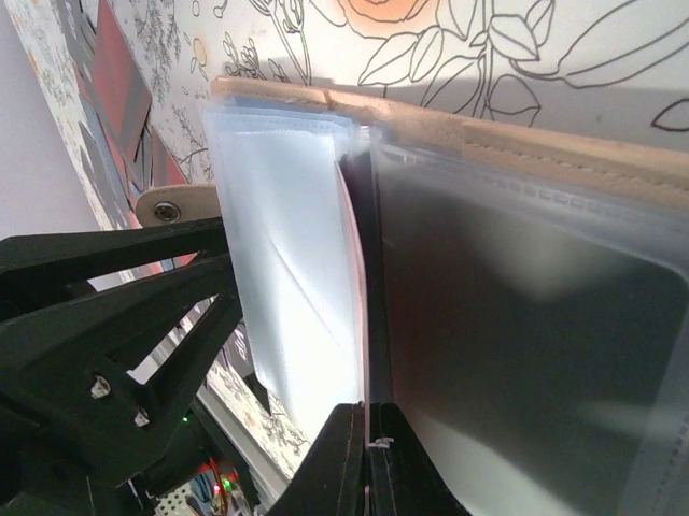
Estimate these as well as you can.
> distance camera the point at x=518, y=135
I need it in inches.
2.8 inches
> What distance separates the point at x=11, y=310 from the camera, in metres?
0.152 metres
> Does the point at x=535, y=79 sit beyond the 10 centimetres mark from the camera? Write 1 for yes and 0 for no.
0
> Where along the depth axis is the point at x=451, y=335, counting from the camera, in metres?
0.096 metres
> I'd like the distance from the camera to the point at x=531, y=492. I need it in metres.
0.094 metres
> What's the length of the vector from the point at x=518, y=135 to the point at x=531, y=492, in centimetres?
7.3 centimetres
